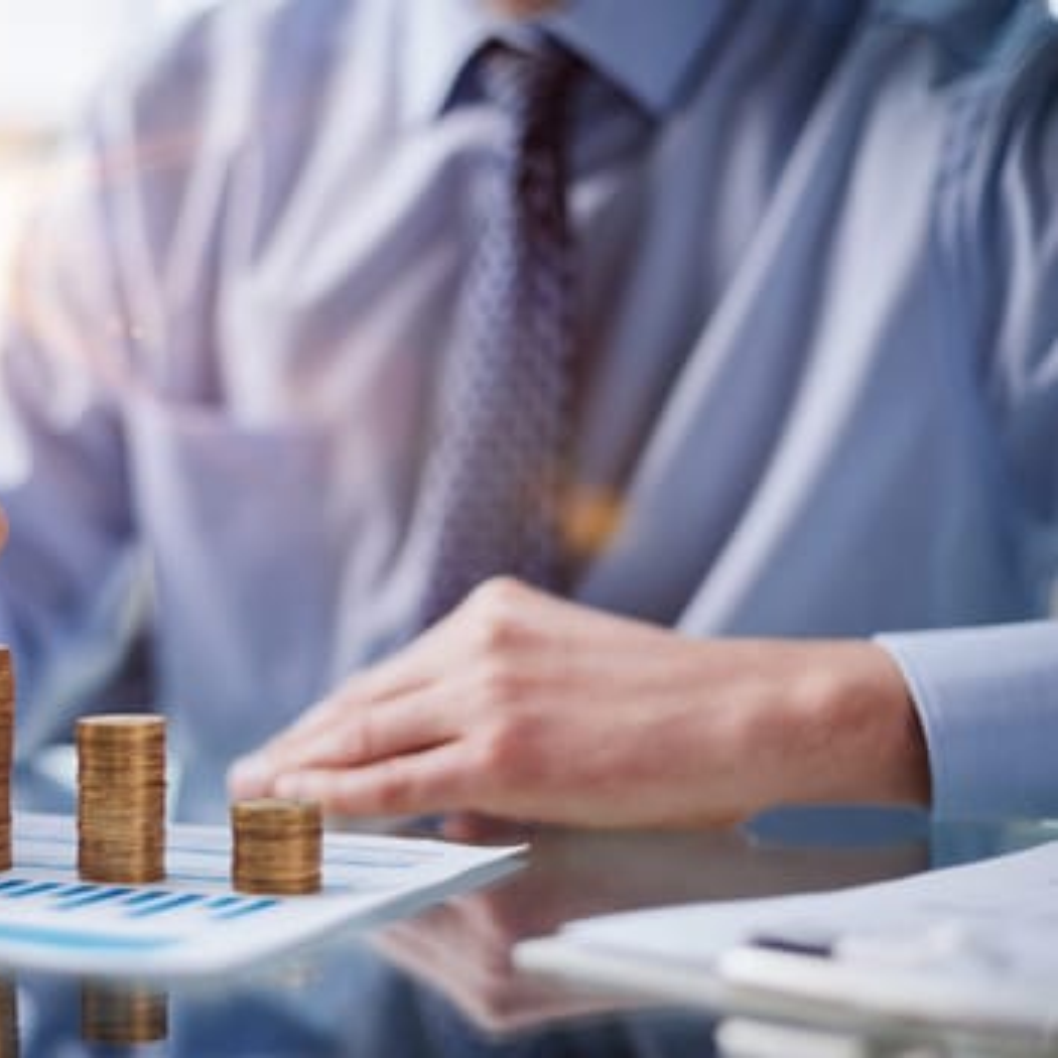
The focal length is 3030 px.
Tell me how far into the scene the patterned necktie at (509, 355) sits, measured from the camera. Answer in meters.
Looks like 1.329 m.
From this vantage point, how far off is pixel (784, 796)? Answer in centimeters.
Somewhere near 106.5 cm.
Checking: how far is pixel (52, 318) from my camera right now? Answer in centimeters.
Maybe 157.9 cm.
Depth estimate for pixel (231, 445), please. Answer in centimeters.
Estimated at 148.1 cm.
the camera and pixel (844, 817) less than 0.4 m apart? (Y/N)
N
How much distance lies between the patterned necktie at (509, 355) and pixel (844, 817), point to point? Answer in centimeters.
Around 33.9 cm, point to point.
